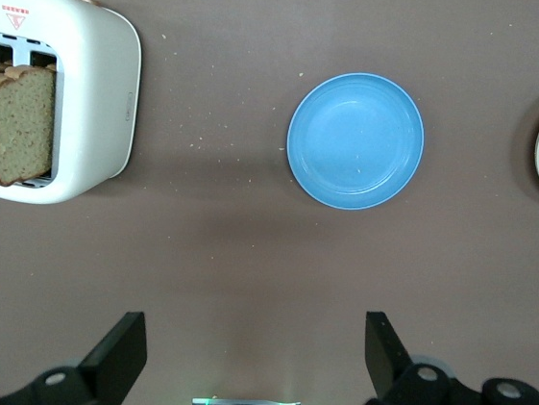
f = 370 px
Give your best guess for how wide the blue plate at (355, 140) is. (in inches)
7.9 inches
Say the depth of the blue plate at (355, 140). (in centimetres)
55.0 centimetres
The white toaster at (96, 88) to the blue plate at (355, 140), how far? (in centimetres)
34.5 centimetres
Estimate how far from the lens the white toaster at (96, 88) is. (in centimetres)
39.0 centimetres
